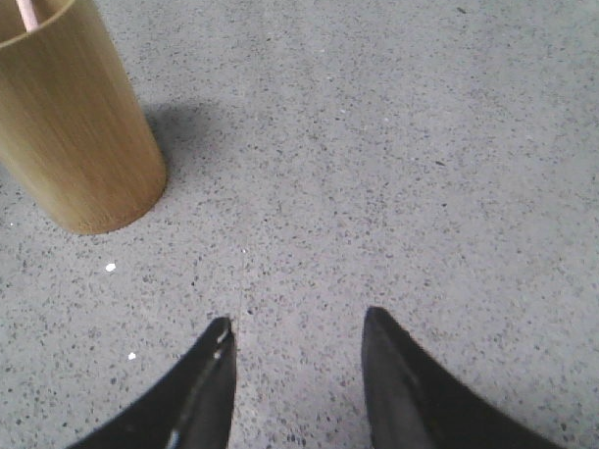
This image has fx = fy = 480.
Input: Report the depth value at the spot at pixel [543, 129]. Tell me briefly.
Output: About 31.7 centimeters.
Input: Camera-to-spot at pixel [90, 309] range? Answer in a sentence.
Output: That's 26.7 centimeters.
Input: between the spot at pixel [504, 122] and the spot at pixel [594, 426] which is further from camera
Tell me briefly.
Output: the spot at pixel [504, 122]
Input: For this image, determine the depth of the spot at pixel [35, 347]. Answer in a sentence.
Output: It's 25.6 centimeters away.
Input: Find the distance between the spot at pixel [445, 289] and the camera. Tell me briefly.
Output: Around 25.7 centimeters.
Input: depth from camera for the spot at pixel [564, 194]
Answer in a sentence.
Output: That's 28.6 centimeters.
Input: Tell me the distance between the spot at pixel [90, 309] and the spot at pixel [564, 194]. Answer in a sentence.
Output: I get 27.8 centimeters.
